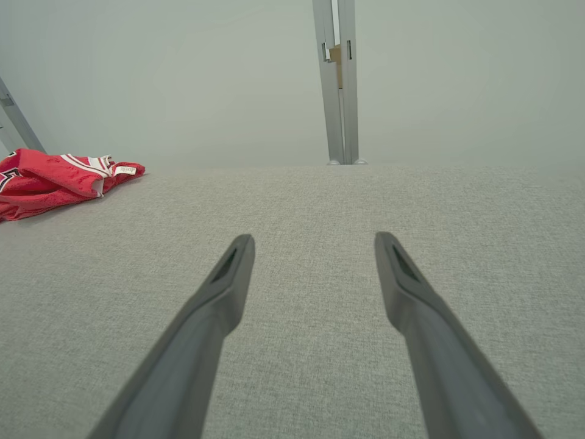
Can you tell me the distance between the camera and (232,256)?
0.317 ft

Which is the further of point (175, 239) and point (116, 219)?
point (116, 219)

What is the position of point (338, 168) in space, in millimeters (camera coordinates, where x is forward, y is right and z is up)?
(448, 70, 76)

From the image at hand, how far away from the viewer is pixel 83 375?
0.750ft

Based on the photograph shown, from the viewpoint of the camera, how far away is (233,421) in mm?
186

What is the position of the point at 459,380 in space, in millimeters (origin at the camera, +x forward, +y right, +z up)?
(59, 34, -33)

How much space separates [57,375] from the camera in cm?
23.3

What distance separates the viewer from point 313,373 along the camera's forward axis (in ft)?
0.65

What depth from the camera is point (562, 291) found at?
0.697 feet

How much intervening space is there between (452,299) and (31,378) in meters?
0.33

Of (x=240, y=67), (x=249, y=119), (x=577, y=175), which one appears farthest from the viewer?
(x=249, y=119)

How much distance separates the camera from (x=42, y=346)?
257 millimetres

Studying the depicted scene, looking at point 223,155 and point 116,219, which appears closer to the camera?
point 116,219

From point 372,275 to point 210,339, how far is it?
0.658ft

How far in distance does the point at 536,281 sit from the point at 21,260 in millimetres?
540

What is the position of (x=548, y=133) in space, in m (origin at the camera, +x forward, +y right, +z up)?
(0.586, 0.528, 0.178)

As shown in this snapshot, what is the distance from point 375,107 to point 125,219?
1.773 feet

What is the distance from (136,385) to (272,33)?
2.333 feet

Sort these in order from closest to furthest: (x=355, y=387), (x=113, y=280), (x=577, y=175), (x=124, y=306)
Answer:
(x=355, y=387), (x=124, y=306), (x=113, y=280), (x=577, y=175)

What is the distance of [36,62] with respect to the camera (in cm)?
83.3

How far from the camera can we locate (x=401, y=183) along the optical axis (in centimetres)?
37.1

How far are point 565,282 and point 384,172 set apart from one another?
0.24 m

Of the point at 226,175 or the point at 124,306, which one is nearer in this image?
the point at 124,306
